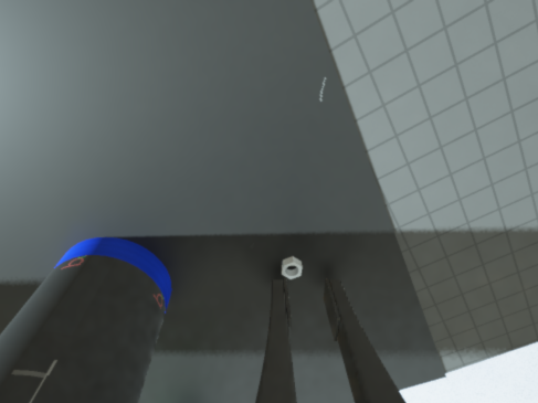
Q: Would you say the bottle is less than 6 cm from the gripper's fingertips? True or false?
A: false
Q: What is the remaining forward travel for the fingers to reach the spot at (242, 382), in cm?
A: 0.7 cm
Q: Estimate how far the nut sits to the left or right of the gripper tips. (in cm)
A: left: 0.7 cm
